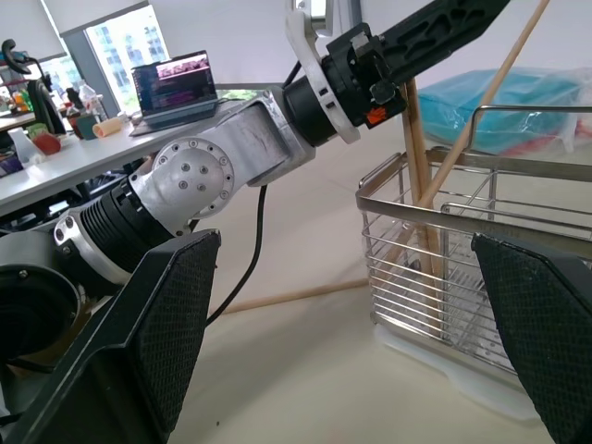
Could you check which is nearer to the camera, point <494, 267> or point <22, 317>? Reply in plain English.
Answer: point <494, 267>
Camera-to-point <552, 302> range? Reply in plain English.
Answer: It's about 6.9 cm away.
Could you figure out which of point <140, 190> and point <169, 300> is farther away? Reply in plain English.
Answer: Point <140, 190> is further away.
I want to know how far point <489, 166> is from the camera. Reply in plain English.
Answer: Around 24.7 cm.
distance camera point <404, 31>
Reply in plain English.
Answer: Depth: 20.4 cm.
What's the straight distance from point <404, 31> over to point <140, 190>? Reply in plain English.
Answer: Straight line: 18.5 cm.
